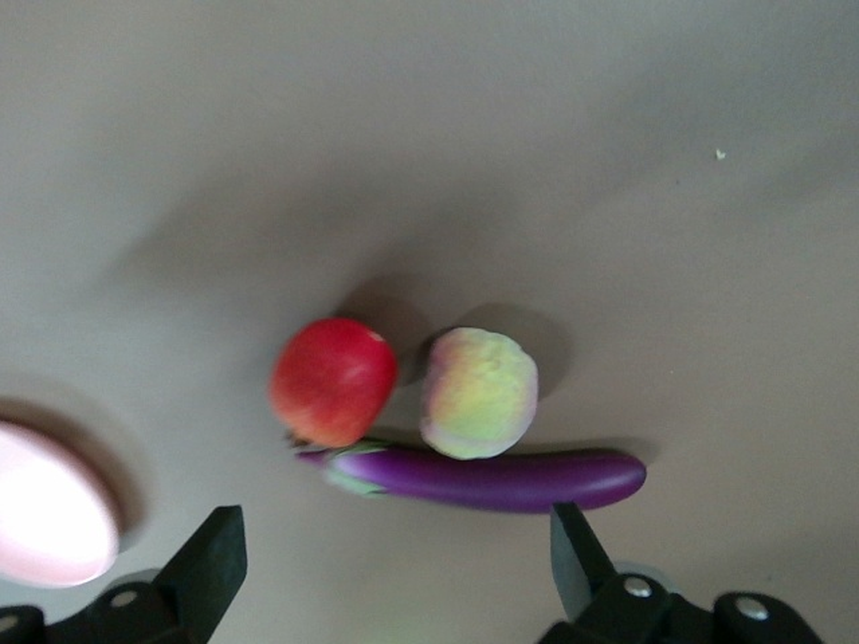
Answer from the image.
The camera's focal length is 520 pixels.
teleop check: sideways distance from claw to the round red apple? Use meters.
left by 0.042
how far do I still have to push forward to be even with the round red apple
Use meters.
0.131
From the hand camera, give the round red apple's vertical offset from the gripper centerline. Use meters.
up by 0.019
